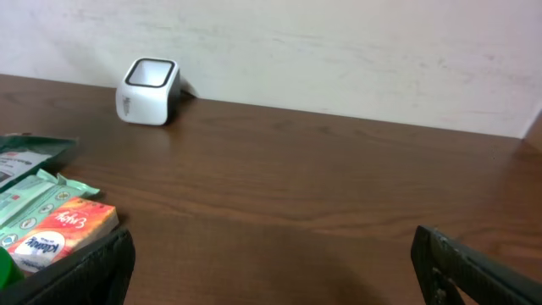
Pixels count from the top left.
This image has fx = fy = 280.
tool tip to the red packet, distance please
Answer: approximately 24.3 cm
